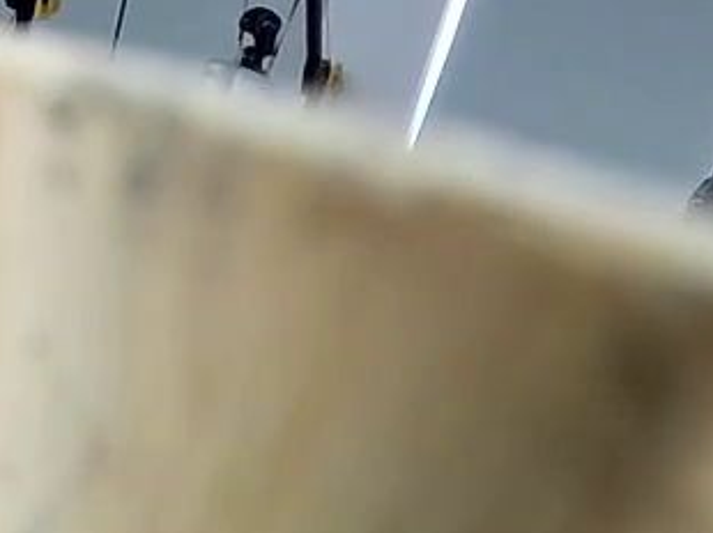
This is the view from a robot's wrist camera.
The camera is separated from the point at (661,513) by 5 centimetres.
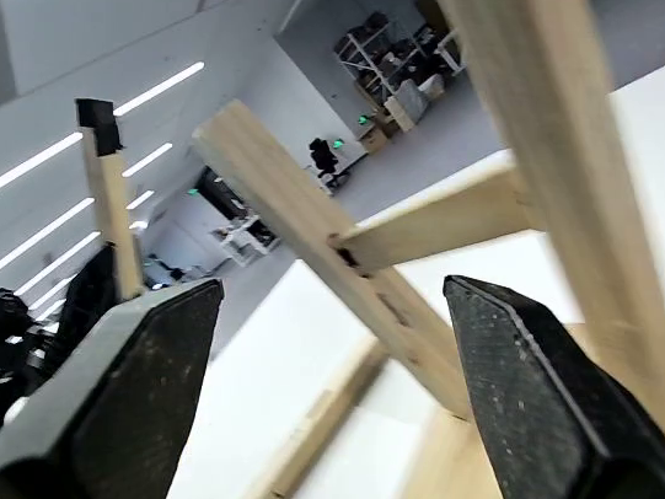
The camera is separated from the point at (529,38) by 8 centimetres.
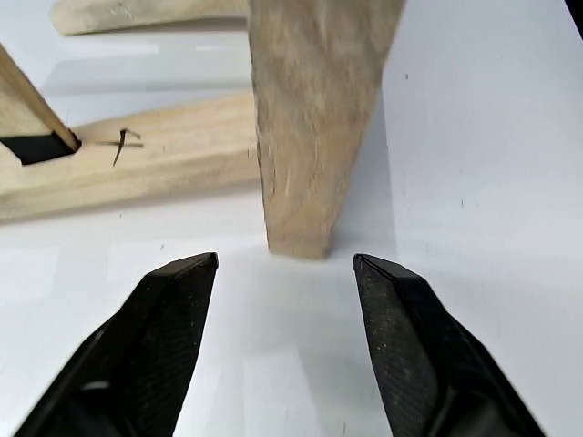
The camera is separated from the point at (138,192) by 13 centimetres.
